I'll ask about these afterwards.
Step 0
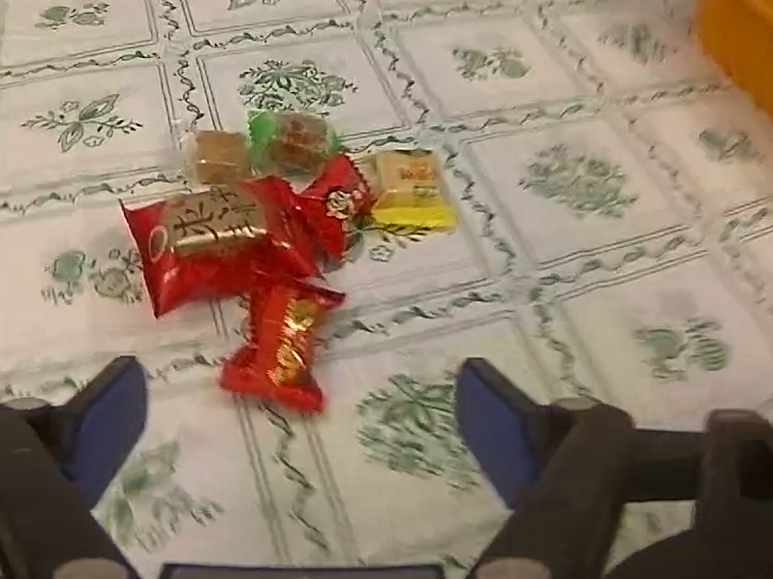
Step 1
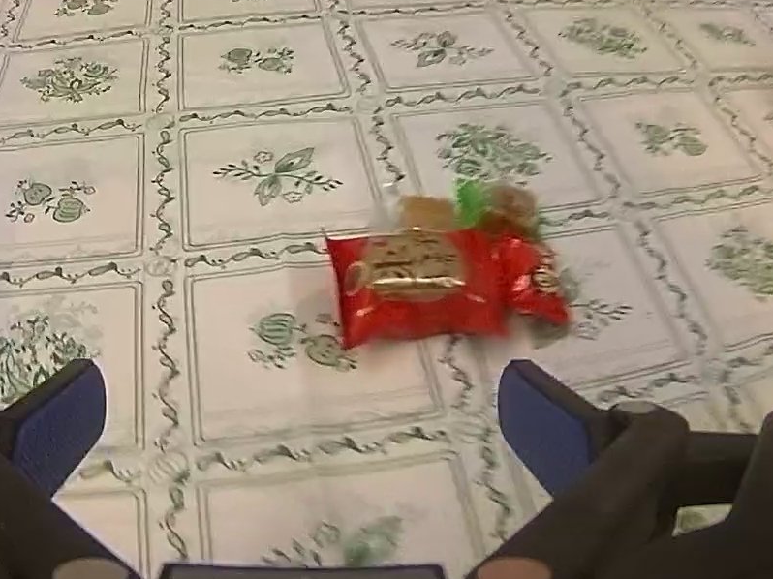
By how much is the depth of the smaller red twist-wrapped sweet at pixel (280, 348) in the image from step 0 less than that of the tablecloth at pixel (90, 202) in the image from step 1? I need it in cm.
8.6

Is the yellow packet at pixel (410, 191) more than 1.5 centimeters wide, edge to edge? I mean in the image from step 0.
Yes.

